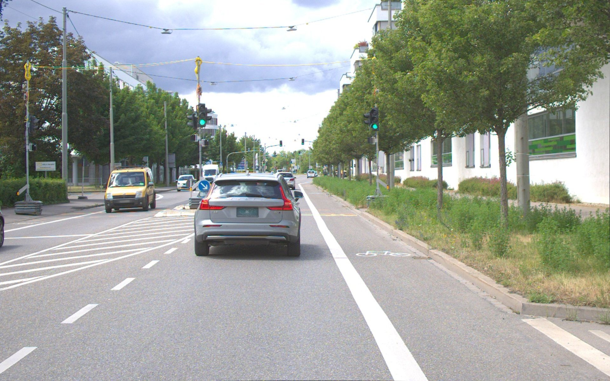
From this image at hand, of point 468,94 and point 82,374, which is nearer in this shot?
point 82,374

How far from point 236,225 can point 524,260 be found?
490cm

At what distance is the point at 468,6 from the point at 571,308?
11123mm

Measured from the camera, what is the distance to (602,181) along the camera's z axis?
1604 inches

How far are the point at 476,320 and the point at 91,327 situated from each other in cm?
389

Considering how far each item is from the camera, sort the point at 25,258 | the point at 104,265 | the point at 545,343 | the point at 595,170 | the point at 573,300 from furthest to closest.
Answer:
the point at 595,170
the point at 25,258
the point at 104,265
the point at 573,300
the point at 545,343

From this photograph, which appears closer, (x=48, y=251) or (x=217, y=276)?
(x=217, y=276)

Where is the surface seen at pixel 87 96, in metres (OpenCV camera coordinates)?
(-12.48, -5.23, 63.14)

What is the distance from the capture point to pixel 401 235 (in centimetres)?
2537

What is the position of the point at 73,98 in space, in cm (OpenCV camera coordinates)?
(-1323, -501, 6266)

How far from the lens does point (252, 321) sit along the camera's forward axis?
11001 mm

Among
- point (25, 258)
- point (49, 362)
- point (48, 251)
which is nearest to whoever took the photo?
point (49, 362)

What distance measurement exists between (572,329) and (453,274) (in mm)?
5478

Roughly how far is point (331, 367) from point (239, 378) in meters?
0.89

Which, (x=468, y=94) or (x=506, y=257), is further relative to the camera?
(x=468, y=94)

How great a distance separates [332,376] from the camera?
8.21m

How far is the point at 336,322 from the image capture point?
1099 cm

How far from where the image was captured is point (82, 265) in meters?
17.5

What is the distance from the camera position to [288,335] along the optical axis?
1011 cm

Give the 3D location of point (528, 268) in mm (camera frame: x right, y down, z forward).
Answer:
(2842, 1029, 13735)

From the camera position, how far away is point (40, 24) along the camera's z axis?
66.1 m

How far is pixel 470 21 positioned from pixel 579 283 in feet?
31.0

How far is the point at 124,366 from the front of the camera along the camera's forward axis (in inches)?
335
